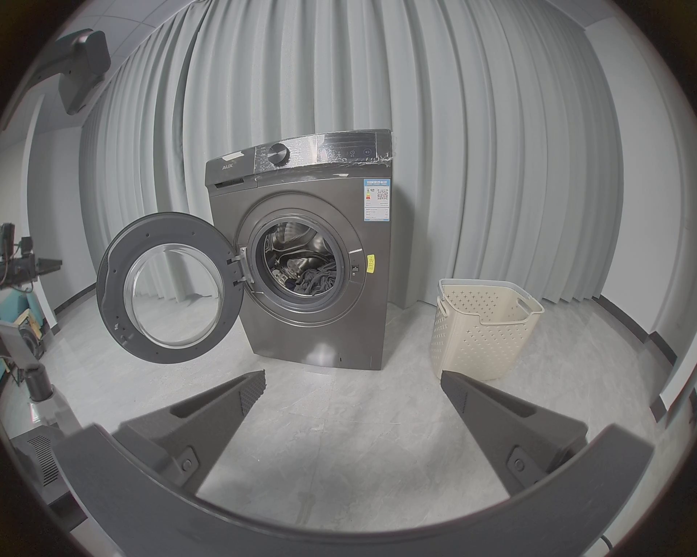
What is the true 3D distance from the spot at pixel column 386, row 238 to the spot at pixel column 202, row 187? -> About 51.8 inches apart.
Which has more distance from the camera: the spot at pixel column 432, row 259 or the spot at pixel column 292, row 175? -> My answer is the spot at pixel column 432, row 259.
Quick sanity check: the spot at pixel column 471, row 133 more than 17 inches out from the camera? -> Yes
